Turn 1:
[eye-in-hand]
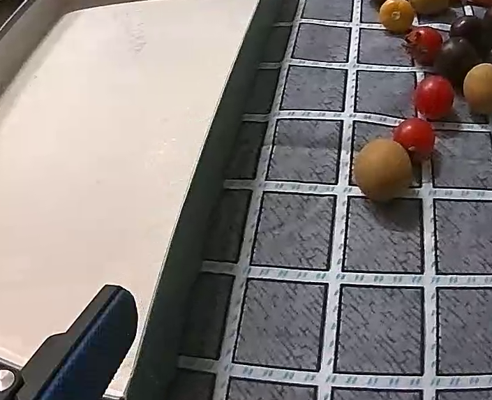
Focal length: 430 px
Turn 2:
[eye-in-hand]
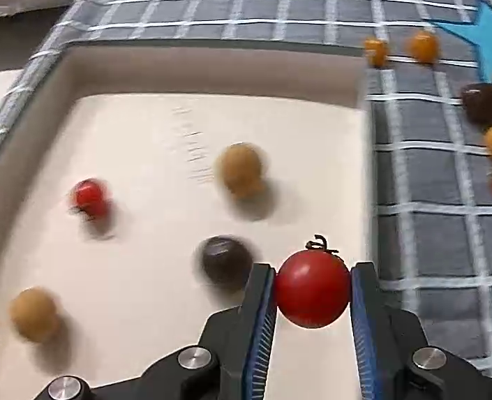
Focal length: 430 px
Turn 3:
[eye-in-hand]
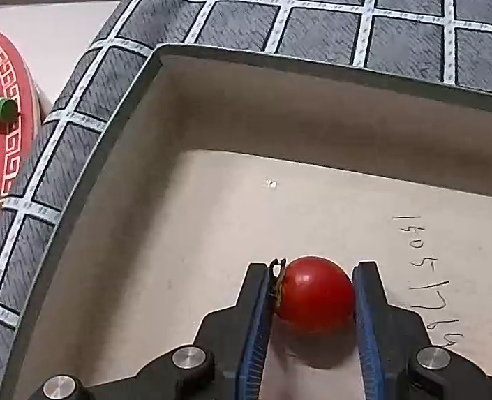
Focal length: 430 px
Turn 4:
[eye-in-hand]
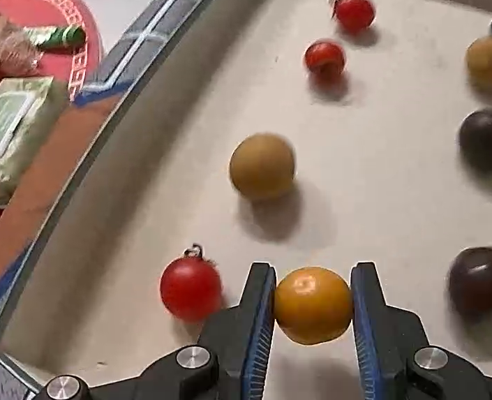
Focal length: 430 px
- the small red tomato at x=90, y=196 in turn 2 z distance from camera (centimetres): 21.6
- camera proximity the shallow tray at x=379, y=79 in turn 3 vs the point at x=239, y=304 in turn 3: point at x=239, y=304 in turn 3
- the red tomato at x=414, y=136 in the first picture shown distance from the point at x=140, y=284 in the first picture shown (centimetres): 14.1
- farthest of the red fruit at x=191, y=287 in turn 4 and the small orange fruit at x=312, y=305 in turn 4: red fruit
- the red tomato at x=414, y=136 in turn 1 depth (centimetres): 18.6
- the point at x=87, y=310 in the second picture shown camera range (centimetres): 19.9
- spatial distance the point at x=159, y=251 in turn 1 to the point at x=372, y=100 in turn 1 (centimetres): 13.4
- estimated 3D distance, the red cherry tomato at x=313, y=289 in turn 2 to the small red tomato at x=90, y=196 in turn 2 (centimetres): 14.6
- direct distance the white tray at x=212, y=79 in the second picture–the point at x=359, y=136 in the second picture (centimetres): 10.2
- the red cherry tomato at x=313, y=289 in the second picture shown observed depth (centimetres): 11.2
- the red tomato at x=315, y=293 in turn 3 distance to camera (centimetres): 11.0
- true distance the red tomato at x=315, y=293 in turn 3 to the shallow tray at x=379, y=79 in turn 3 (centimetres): 6.9
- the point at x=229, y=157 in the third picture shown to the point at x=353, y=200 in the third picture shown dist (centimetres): 4.8
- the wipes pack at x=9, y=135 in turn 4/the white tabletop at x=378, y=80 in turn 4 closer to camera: white tabletop
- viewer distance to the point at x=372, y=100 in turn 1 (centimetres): 21.8
